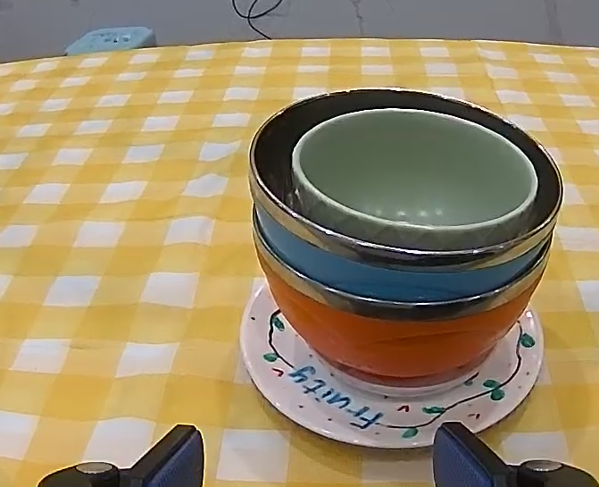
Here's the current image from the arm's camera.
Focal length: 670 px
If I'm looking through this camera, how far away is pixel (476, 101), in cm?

55.4 cm

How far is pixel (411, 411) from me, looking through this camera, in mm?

275 mm

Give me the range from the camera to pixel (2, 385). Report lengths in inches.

12.4 in

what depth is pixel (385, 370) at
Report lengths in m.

0.254 m

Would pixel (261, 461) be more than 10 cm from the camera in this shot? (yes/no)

yes

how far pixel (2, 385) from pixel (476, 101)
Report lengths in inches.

17.1 in

